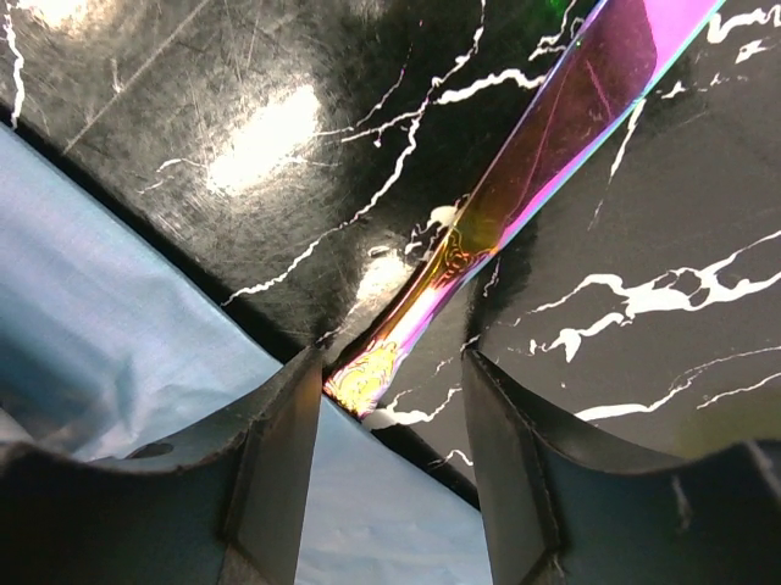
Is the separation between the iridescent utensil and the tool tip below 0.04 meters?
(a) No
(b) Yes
(a) No
